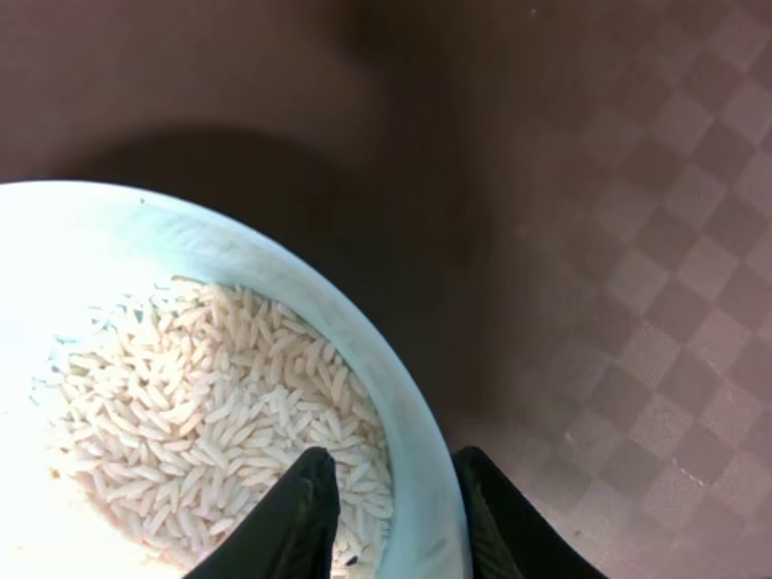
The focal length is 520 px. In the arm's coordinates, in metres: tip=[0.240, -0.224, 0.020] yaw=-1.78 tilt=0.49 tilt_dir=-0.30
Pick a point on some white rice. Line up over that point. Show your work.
White rice: at (203, 386)
Going straight down, the gripper lands at: (381, 462)
Offset right in the picture ≈ -0.037 m
Offset up in the picture ≈ 0.014 m
Picture right, in the arm's axes = (cos(yaw), sin(yaw)) = (cos(-1.78), sin(-1.78)) = (-0.208, -0.978)
Picture up, in the arm's axes = (-sin(yaw), cos(yaw)) = (0.978, -0.208)
Move = offset right × picture right + offset up × picture up = -0.037 × (-0.208, -0.978) + 0.014 × (0.978, -0.208) = (0.021, 0.033) m
Target = tip + move = (0.240, -0.224) + (0.021, 0.033) = (0.261, -0.191) m
Length of the move = √(0.021² + 0.033²) = 0.039 m
Lined up to begin with (within 0.02 m)? 0.039 ≥ 0.02, so no
